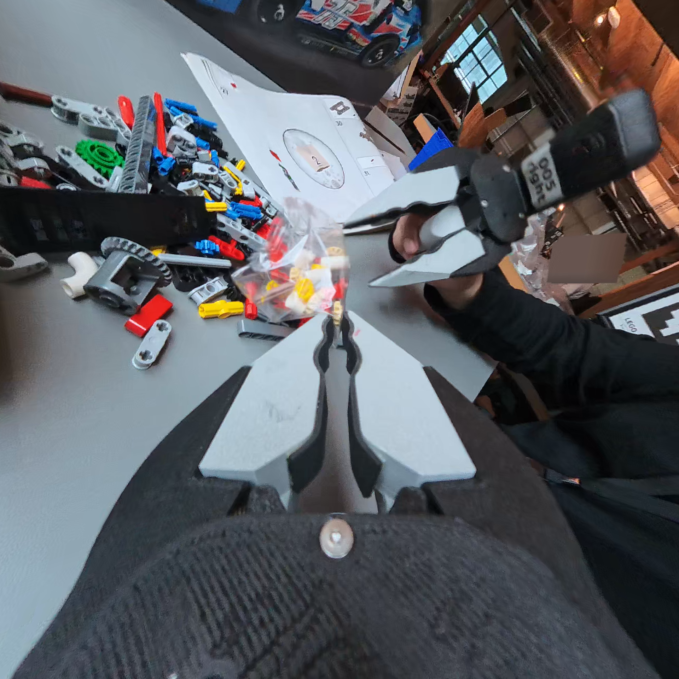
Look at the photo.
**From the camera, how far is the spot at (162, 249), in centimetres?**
It's about 15.2 centimetres away.

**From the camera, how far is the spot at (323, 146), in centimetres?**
It's about 35.8 centimetres away.

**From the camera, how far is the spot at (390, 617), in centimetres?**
It's about 4.1 centimetres away.

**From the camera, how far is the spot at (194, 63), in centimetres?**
It's about 25.7 centimetres away.

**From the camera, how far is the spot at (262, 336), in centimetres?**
It's about 17.5 centimetres away.

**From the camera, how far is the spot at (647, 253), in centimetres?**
It's about 490.2 centimetres away.

